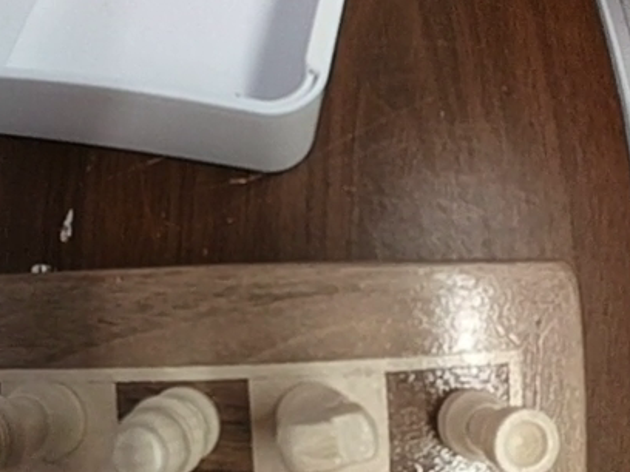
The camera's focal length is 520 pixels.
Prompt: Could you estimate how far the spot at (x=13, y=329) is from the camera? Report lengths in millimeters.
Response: 108 millimeters

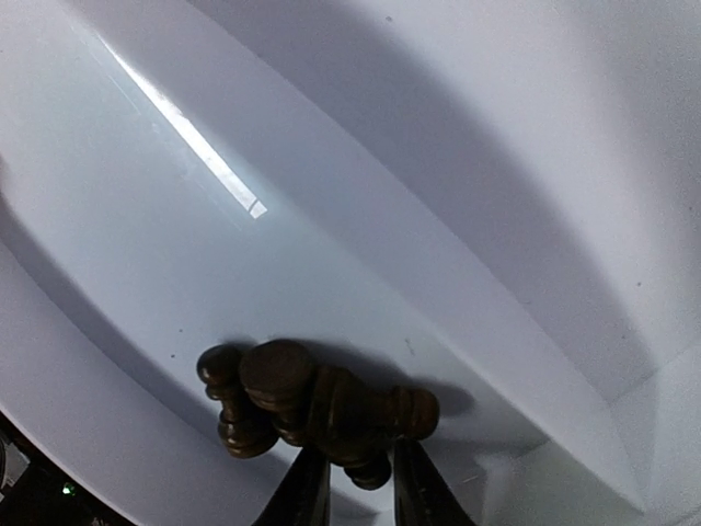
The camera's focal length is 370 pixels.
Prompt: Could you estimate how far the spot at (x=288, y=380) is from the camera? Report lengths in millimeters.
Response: 73 millimeters

